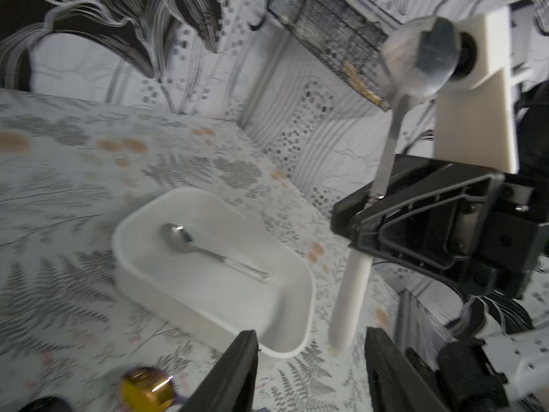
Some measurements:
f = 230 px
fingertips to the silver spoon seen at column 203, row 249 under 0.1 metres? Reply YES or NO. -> NO
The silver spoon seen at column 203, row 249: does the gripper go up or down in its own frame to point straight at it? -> down
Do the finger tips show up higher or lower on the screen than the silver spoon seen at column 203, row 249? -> lower
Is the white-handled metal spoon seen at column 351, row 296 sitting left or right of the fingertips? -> right
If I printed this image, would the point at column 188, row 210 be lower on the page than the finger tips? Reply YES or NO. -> NO
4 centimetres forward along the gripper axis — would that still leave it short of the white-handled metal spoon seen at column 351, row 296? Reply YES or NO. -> NO
